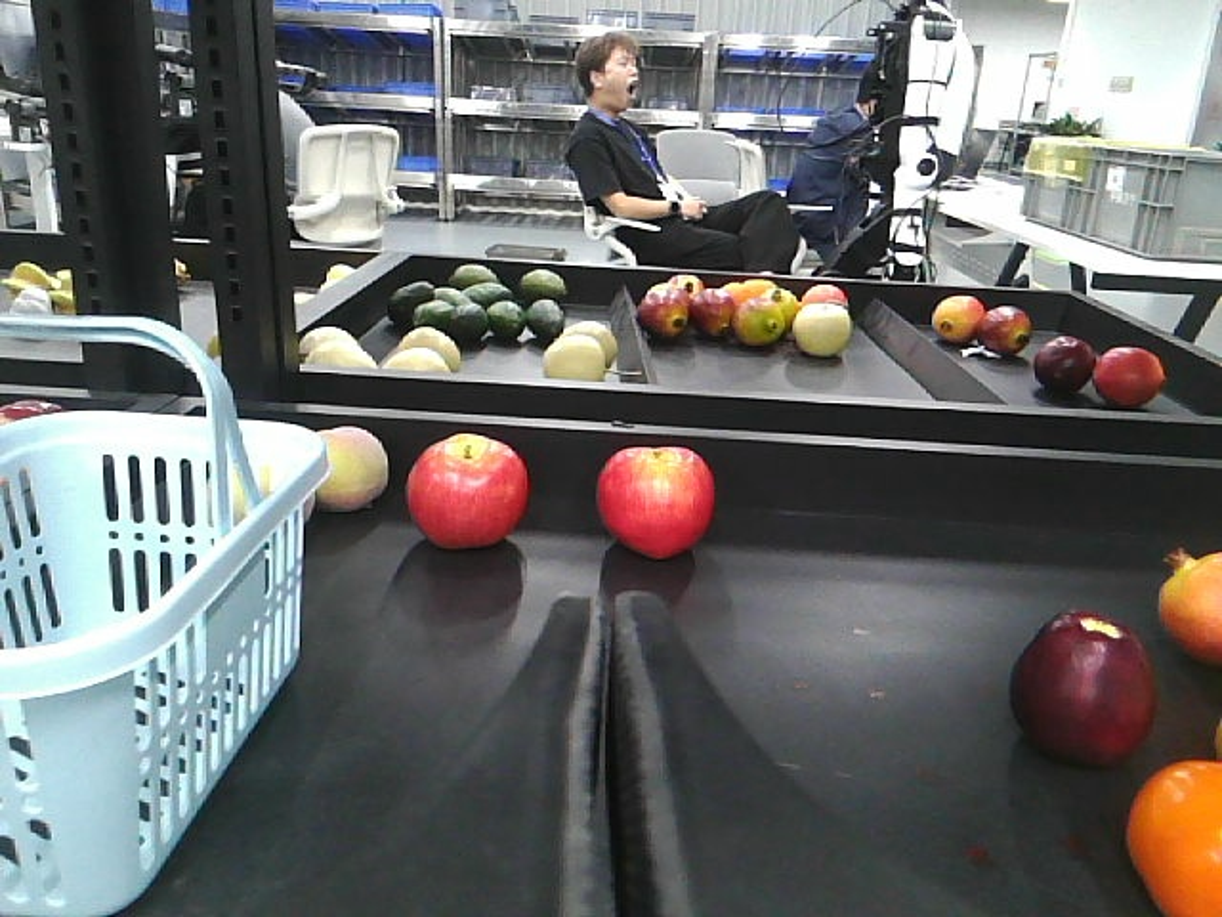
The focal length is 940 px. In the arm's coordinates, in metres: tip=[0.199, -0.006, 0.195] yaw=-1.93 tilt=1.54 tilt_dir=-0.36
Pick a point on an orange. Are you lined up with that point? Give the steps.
Orange: at (1173, 835)
Spot straight below the gripper: below the picture
Error right in the picture ≈ 0.285 m
Error up in the picture ≈ 0.229 m
Picture right, in the arm's axes = (cos(yaw), sin(yaw)) = (cos(-1.93), sin(-1.93)) = (-0.352, -0.936)
Picture up, in the arm's axes = (-sin(yaw), cos(yaw)) = (0.936, -0.352)
Move = error right × picture right + error up × picture up = 0.285 × (-0.352, -0.936) + 0.229 × (0.936, -0.352) = (0.114, -0.347) m
New position = tip + move = (0.199, -0.006) + (0.114, -0.347) = (0.313, -0.353) m
Length of the move = √(0.114² + (-0.347)²) = 0.365 m
Lined up (within 0.02 m)? 0.365 ≥ 0.02, so no
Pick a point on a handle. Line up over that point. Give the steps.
Handle: at (90, 329)
Spot straight below the gripper: below the picture
Error right in the picture ≈ -0.228 m
Error up in the picture ≈ 0.325 m
Picture right, in the arm's axes = (cos(yaw), sin(yaw)) = (cos(-1.93), sin(-1.93)) = (-0.352, -0.936)
Picture up, in the arm's axes = (-sin(yaw), cos(yaw)) = (0.936, -0.352)
Move = error right × picture right + error up × picture up = -0.228 × (-0.352, -0.936) + 0.325 × (0.936, -0.352) = (0.384, 0.099) m
New position = tip + move = (0.199, -0.006) + (0.384, 0.099) = (0.583, 0.093) m
Length of the move = √(0.384² + 0.099²) = 0.397 m
Already lined up (within 0.02 m)? 0.397 ≥ 0.02, so no
